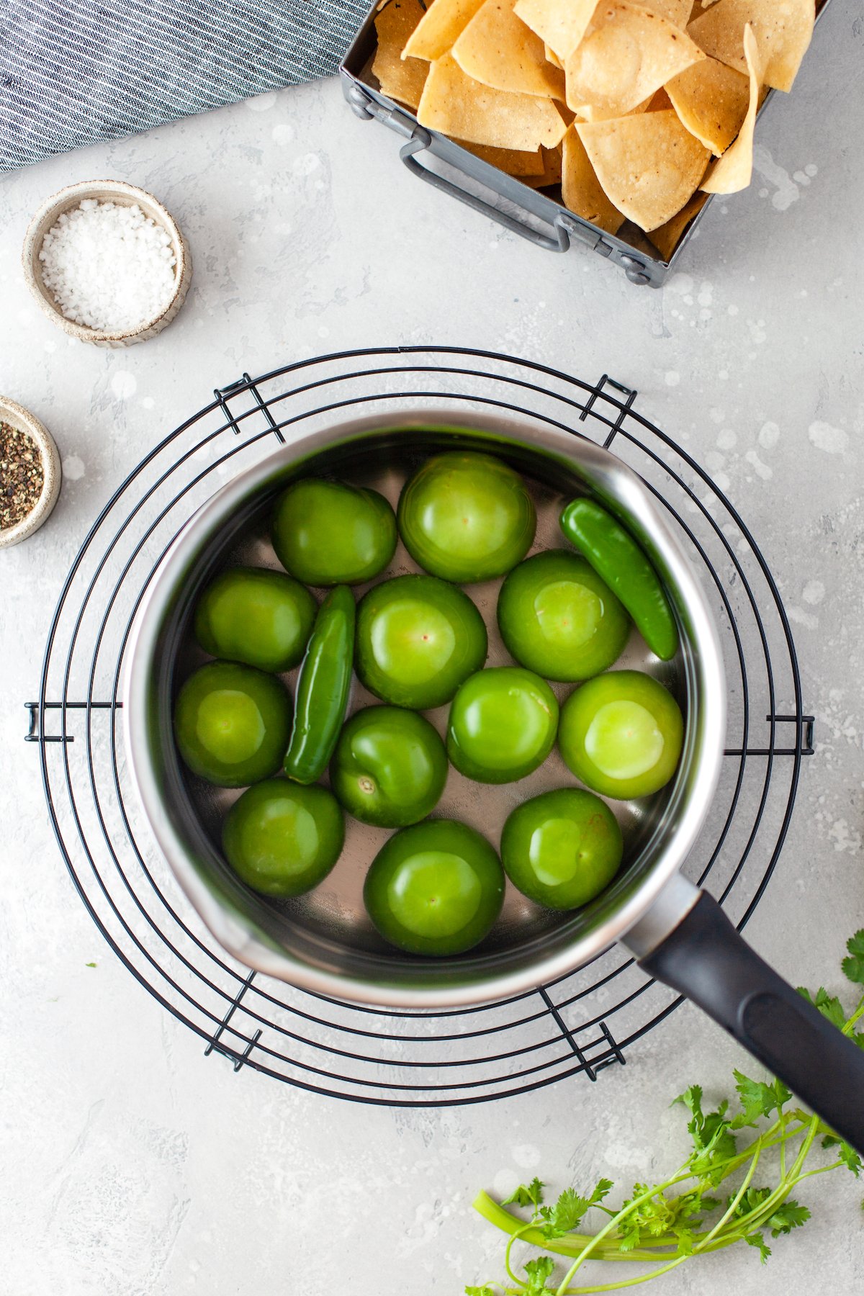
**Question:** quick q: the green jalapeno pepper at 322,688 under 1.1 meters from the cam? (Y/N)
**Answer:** Y.

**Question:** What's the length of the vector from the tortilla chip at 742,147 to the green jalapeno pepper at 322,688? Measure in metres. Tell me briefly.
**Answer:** Approximately 0.228 meters.

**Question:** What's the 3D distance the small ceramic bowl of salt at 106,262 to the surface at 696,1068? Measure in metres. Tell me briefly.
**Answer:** That's roughly 0.379 meters.

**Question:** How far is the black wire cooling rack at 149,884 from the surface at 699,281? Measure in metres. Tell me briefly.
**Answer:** My estimate is 0.313 meters.

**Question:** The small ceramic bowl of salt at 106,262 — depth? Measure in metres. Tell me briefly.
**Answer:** Somewhere near 0.520 meters.

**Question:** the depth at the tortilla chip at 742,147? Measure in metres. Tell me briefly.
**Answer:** 0.455 meters.

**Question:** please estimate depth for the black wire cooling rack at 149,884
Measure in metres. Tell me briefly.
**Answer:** The black wire cooling rack at 149,884 sits about 0.529 meters away.

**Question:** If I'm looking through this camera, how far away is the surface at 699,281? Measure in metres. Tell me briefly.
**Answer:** I'd estimate 0.522 meters.

